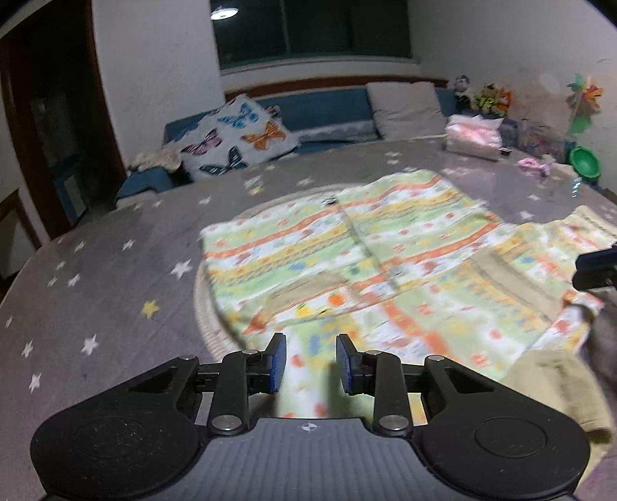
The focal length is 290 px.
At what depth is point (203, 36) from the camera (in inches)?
49.52

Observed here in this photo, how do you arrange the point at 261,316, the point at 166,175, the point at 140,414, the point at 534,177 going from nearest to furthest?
the point at 140,414
the point at 261,316
the point at 534,177
the point at 166,175

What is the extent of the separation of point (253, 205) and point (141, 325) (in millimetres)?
223

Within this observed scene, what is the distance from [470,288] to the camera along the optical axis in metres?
0.210

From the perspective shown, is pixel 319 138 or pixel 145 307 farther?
pixel 319 138

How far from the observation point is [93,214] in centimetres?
234.0

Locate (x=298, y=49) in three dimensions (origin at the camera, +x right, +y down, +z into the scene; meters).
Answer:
(-0.108, -1.993, 2.021)

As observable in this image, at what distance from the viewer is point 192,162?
4.174ft

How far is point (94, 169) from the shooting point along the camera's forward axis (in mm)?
2606

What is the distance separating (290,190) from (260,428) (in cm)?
37.9

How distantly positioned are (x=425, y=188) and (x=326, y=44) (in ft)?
8.584

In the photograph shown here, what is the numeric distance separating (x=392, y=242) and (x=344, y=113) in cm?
177.5

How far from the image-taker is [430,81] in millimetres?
2110

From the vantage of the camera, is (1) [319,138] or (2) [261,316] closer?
(2) [261,316]

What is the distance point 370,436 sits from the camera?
5.5 cm

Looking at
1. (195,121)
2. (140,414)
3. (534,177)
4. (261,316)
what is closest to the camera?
(140,414)

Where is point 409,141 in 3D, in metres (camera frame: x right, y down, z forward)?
(0.224, -0.294, 0.580)

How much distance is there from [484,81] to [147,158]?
252.0 cm

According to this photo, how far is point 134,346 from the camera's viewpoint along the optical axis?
0.674 ft

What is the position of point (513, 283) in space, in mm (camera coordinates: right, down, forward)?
(177, 10, 205)

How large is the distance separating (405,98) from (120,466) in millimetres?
2162

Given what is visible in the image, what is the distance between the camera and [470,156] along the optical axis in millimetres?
490

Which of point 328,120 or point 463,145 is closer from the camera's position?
point 463,145
